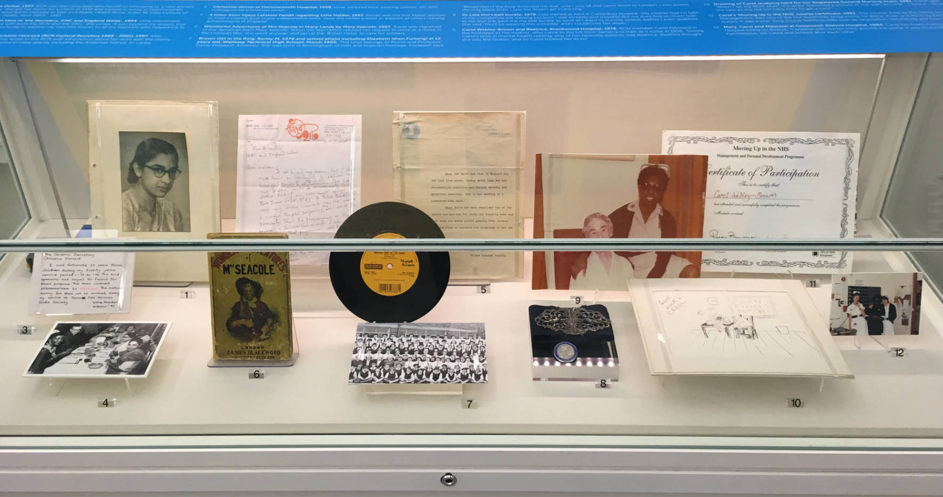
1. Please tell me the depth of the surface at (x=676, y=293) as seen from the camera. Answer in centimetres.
Around 114.4 centimetres.
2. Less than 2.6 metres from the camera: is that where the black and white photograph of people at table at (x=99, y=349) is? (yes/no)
Yes.
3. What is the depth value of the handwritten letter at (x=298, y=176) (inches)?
Around 43.5 inches.
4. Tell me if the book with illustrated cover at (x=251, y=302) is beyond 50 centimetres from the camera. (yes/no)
Yes.
